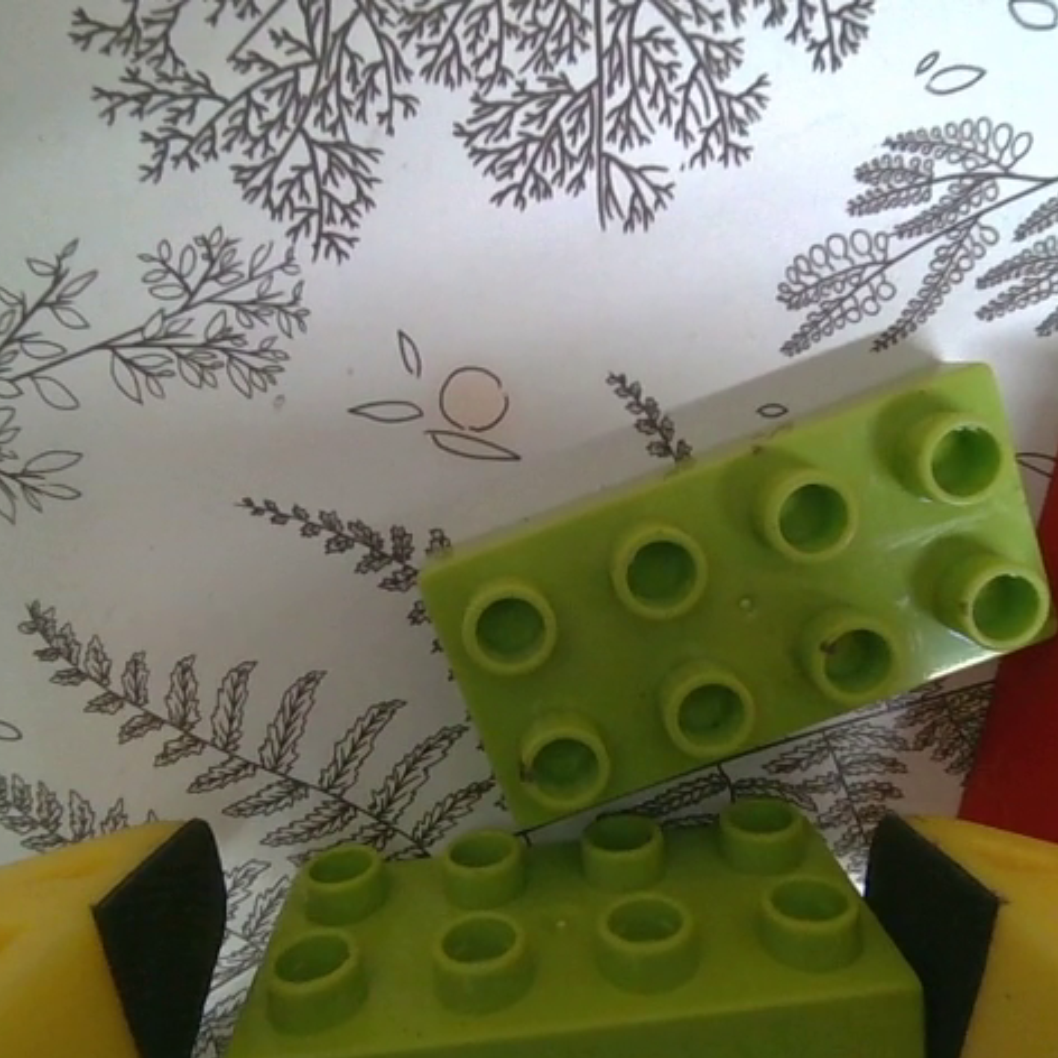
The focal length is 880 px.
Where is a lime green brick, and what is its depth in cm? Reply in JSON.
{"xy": [716, 951], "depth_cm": 8.1}
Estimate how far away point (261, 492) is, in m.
0.098
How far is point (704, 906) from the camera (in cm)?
8.7
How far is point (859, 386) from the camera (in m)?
0.098
